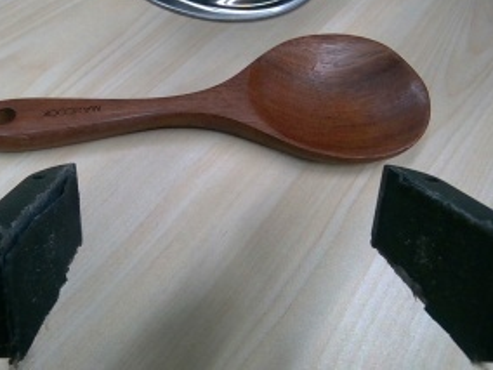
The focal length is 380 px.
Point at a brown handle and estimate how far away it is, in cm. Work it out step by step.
Position in the image: (33, 122)
Edges: (90, 100), (92, 140)
Span in pixels = √((92 - 90)² + (140 - 100)²) = 40 px
Actual span ≈ 1.8 cm
Distance from the camera = focal length · actual span / span in pixels = 380 · 1.8 / 40 = 17.1 cm
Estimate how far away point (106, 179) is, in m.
0.17
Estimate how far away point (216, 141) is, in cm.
17.9
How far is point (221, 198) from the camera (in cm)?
16.5
